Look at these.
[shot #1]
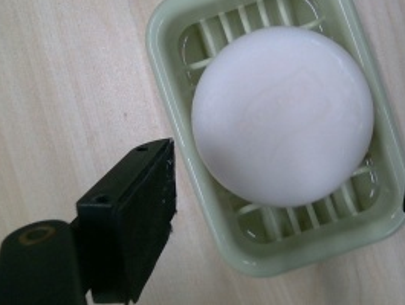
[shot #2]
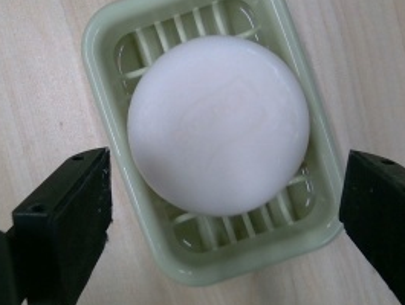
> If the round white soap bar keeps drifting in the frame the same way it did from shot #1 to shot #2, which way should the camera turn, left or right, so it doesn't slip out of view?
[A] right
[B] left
B
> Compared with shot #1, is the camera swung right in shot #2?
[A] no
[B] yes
B
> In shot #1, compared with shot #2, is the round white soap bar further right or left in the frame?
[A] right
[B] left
A
